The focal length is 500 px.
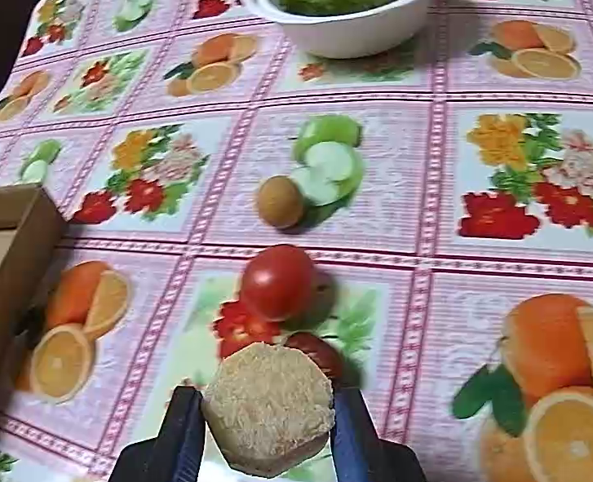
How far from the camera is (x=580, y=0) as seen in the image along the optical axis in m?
0.330

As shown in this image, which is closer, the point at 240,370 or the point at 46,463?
the point at 240,370

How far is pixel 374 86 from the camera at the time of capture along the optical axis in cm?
31.4

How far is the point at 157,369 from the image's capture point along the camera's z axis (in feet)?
0.733

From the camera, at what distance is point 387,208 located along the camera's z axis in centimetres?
24.9

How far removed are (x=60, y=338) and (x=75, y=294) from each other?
29mm

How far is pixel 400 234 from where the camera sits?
0.779 ft

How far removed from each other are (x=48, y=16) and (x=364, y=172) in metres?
0.486

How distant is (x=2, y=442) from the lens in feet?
0.701

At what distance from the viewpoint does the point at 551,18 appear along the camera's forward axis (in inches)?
12.86

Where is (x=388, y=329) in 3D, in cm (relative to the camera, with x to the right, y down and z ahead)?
(3.9, 3.7, 20.7)

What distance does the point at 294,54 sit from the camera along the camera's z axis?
0.371m

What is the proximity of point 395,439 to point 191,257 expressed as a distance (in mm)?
145

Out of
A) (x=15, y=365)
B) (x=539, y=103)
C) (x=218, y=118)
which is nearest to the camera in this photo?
(x=15, y=365)

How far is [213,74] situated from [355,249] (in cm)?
21.9

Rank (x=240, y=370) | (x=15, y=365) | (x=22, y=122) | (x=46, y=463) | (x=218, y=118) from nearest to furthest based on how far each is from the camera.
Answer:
(x=240, y=370)
(x=46, y=463)
(x=15, y=365)
(x=218, y=118)
(x=22, y=122)

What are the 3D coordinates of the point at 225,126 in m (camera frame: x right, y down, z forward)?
(-0.047, -0.077, 0.328)

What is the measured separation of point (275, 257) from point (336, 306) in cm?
3.6

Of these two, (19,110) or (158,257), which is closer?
(158,257)

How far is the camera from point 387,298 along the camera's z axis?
0.217 m

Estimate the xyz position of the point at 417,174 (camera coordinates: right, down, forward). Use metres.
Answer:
(0.064, -0.036, 0.259)

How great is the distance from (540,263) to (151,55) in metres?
0.382

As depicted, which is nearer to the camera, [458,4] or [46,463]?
[46,463]
